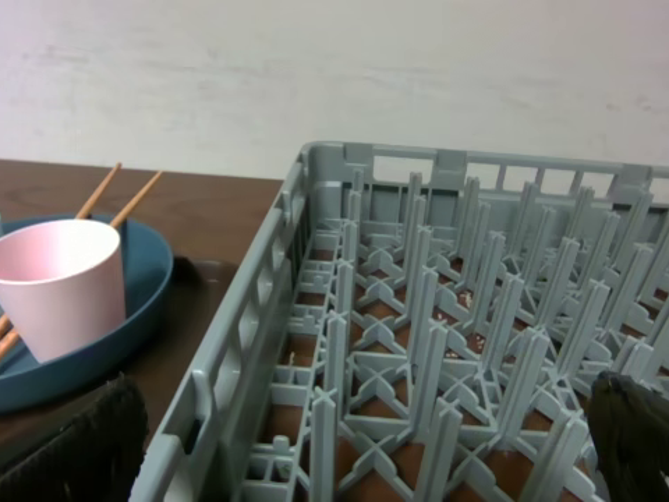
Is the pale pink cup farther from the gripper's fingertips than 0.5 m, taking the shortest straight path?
Nope
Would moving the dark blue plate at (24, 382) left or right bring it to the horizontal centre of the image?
Right
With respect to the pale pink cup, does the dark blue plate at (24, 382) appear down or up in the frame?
Down
